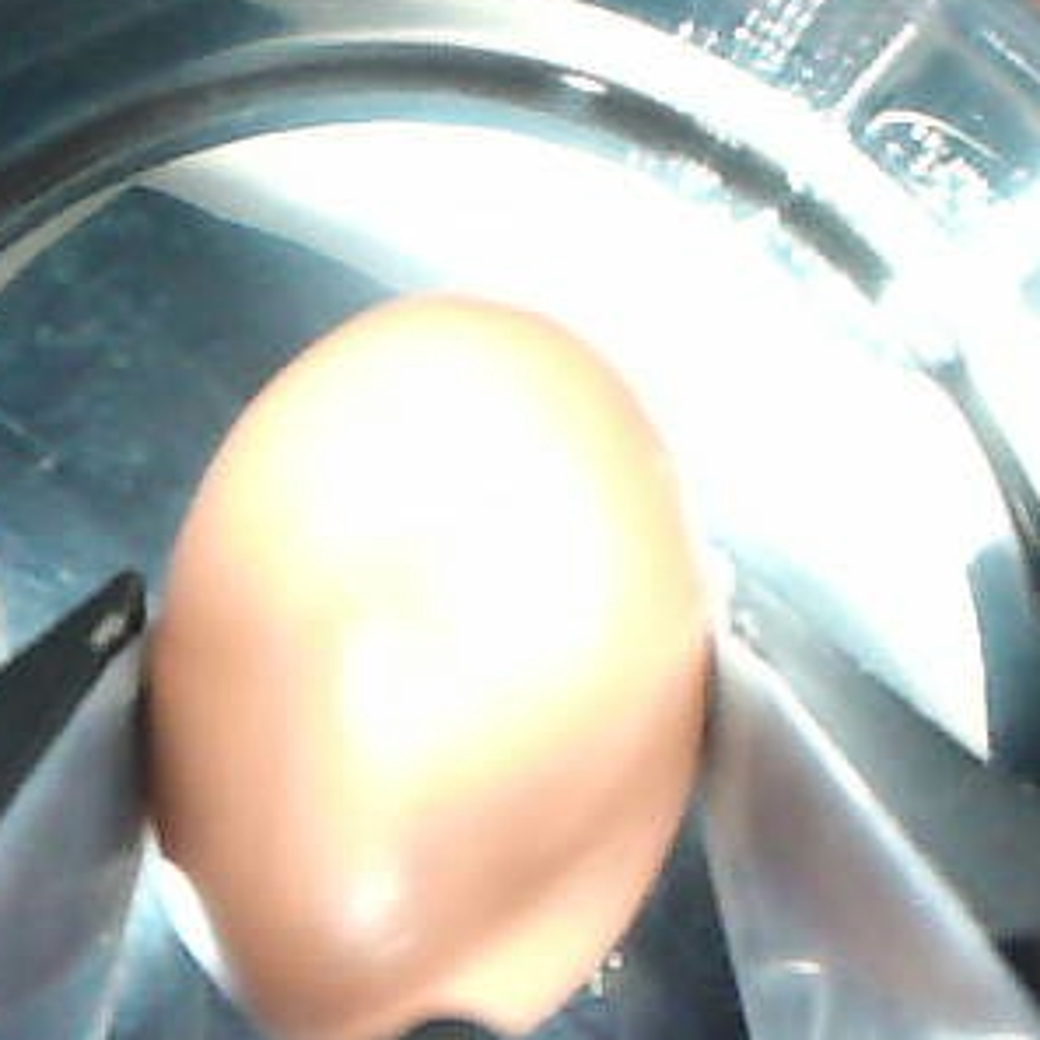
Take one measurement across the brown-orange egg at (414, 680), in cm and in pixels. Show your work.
Actual size ≈ 4.2 cm
Edge pixels: (149, 689), (709, 672)
Size in pixels = sqrt((709 - 149)^2 + (689 - 672)^2) = 560 px
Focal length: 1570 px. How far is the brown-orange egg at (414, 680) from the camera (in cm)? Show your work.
Depth = focal length * actual size / size in pixels = 1570 * 4.2 / 560 = 11.8 cm
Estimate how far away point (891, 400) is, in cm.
16.9
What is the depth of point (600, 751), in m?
0.112
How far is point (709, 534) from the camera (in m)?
0.166
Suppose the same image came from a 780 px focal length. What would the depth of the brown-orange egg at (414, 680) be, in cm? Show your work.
Depth = focal length * actual size / size in pixels = 780 * 4.2 / 560 = 5.8 cm
